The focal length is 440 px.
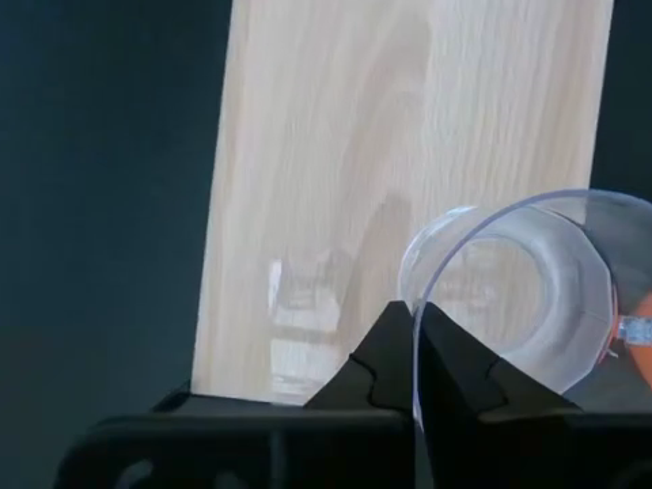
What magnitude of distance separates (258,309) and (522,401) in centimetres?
19.0

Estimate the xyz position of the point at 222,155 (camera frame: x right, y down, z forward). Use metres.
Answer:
(-0.054, -0.047, 0.237)

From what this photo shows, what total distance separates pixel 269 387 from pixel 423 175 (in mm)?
139

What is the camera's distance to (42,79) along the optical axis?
284mm

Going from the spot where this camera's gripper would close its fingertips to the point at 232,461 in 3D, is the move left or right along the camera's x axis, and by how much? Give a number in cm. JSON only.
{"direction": "left", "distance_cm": 2.9}

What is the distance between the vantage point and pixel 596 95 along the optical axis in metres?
0.220

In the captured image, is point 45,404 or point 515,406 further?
point 45,404

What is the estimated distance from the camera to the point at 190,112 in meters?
0.277

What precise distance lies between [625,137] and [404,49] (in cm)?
15.3

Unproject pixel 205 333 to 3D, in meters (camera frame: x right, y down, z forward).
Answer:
(-0.063, 0.047, 0.240)

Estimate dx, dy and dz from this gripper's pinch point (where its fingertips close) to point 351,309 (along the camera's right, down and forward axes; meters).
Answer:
(-0.008, 0.014, 0.126)

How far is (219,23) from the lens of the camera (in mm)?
273

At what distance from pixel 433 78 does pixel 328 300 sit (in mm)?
130

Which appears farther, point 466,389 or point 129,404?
point 129,404

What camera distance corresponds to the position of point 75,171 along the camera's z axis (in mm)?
284

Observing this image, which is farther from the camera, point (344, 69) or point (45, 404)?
point (45, 404)

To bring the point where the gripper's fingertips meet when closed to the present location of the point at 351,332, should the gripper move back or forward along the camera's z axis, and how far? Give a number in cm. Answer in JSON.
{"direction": "forward", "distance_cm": 12.6}

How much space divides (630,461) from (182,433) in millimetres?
37

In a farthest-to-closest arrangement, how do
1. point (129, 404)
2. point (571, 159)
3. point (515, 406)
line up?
point (129, 404), point (571, 159), point (515, 406)

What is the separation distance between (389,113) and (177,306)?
17.1cm

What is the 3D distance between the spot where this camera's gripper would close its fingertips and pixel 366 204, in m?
0.131

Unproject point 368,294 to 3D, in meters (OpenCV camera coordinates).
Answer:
(0.023, 0.026, 0.232)

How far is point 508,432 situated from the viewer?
0.155 feet

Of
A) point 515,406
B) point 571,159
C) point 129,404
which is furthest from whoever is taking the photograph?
point 129,404

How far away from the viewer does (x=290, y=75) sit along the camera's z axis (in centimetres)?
23.4

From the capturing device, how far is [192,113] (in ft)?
0.907

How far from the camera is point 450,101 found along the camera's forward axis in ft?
0.745
